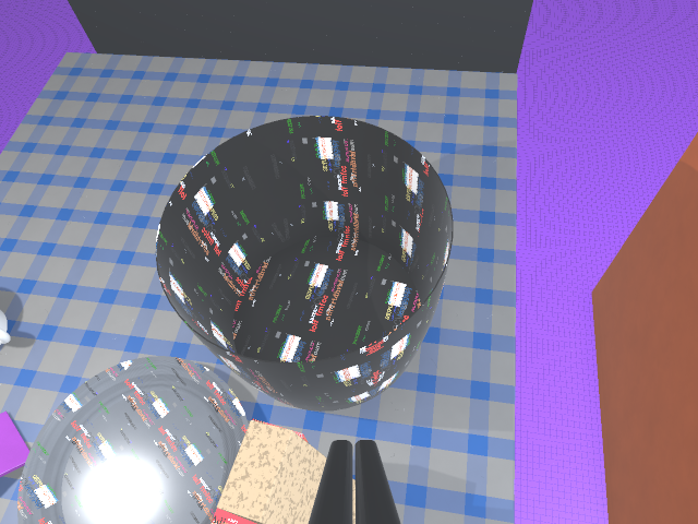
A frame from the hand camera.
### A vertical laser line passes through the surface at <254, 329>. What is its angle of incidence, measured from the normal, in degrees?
0

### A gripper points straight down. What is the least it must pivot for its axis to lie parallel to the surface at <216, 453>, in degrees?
90

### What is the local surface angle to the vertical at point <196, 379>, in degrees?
57

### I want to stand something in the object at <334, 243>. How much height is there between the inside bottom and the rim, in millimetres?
184

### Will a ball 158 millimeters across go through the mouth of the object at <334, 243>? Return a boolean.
True

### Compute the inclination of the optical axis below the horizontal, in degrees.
59

